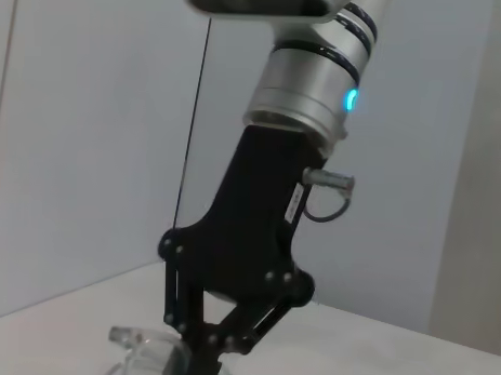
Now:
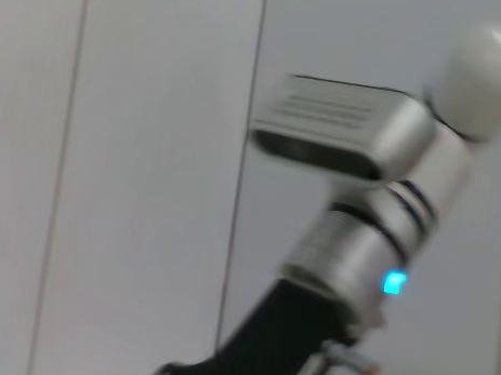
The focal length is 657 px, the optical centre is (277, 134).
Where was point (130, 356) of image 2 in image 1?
[82, 253]
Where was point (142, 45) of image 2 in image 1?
out of view
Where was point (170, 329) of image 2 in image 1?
[123, 229]
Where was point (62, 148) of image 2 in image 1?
[7, 38]
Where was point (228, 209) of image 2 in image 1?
[185, 115]
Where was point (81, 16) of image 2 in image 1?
out of view
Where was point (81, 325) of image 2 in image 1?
[30, 220]
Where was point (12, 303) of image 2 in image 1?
out of view
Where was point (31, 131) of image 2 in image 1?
out of view
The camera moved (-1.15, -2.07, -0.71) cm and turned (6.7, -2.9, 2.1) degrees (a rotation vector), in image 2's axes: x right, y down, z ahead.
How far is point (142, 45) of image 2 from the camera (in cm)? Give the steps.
Same point in image 1: out of view, so can't triangulate
Depth ≈ 71.8 cm
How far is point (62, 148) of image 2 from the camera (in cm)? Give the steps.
Same point in image 1: (7, 38)
Lens distortion: small
With the camera's turn undone = (7, 38) rotated by (-6.7, 2.9, -2.1) degrees = (46, 126)
Disparity in y = 126 − 148 = -22 px
Pixels from centre = 126 − 134 = -8 px
Depth = (focal length × move down − pixels from centre × move ahead) ÷ disparity = (657 × (-2.07) − (-8) × (-0.71)) ÷ (-22) = (-1359.99 − 5.68) ÷ (-22) = -1365.67 ÷ (-22) = 62.1 cm
